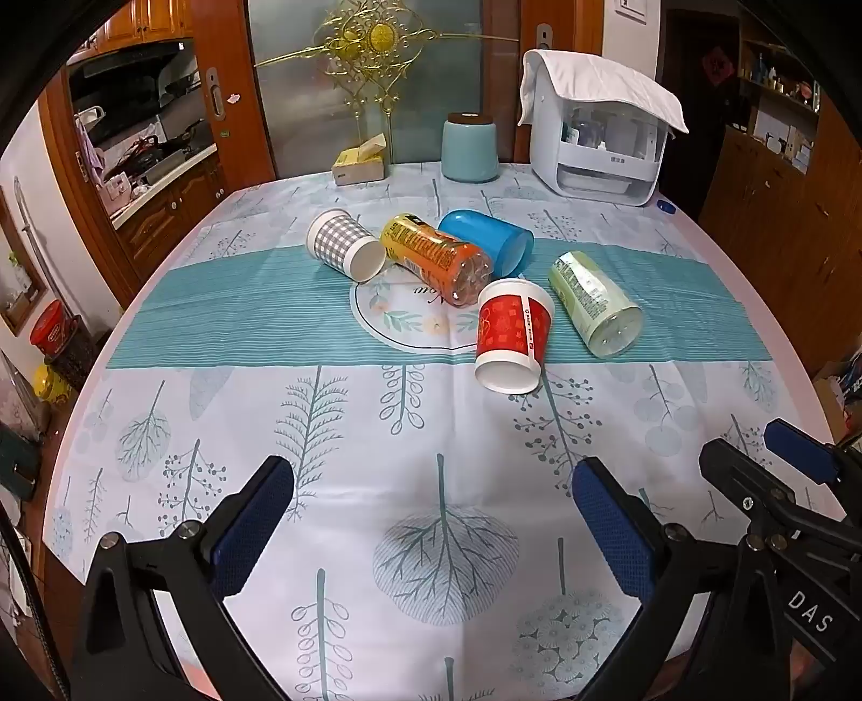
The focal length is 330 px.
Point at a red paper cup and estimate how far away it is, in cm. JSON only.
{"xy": [512, 335], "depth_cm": 24.4}
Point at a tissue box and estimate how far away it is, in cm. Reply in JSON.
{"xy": [357, 161], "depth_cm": 55.4}
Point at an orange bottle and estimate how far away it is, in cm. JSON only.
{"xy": [436, 259], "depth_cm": 31.4}
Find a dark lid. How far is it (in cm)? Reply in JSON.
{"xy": [470, 118], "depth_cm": 47.9}
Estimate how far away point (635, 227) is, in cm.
47.8
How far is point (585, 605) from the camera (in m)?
0.17
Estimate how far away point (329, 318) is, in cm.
34.1
